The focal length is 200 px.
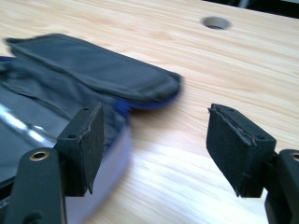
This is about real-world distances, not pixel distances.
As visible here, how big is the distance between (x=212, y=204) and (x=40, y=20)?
1.297 ft

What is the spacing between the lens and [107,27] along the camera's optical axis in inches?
13.59

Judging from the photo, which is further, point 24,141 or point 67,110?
point 67,110

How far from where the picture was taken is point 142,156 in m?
0.19

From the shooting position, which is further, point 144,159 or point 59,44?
point 59,44

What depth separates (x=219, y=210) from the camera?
15.9 centimetres

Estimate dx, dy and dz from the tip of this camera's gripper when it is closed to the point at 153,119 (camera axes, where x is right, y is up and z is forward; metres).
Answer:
(0.001, -0.001, 0.103)

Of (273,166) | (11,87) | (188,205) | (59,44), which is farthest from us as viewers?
(59,44)

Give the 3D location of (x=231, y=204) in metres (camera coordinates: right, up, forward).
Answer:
(0.064, -0.072, 0.162)

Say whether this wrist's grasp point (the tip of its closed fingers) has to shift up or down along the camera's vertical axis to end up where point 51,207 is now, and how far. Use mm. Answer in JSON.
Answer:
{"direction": "down", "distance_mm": 17}

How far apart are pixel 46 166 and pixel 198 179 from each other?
0.462 ft

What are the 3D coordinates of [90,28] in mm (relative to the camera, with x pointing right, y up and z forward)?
(-102, 143, 341)

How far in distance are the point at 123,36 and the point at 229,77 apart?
0.17 meters

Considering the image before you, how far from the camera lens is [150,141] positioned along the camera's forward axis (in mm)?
198

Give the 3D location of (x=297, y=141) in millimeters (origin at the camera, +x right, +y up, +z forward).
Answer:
(143, -29, 202)

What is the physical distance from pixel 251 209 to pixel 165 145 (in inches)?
3.37

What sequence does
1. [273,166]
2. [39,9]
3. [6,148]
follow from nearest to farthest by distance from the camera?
1. [273,166]
2. [6,148]
3. [39,9]

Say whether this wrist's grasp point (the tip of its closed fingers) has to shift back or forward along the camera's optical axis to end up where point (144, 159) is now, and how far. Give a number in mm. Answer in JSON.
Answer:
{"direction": "forward", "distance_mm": 72}

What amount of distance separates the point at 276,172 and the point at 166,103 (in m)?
0.13

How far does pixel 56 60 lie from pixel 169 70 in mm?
139

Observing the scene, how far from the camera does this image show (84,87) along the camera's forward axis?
19.3 centimetres

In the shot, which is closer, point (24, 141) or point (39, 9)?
point (24, 141)

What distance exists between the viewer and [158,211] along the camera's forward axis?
15.7 centimetres

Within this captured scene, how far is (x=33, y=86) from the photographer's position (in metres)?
0.23

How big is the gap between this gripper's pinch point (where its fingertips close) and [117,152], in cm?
5.2

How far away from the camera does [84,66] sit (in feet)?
0.72

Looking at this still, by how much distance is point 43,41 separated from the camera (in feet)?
0.89
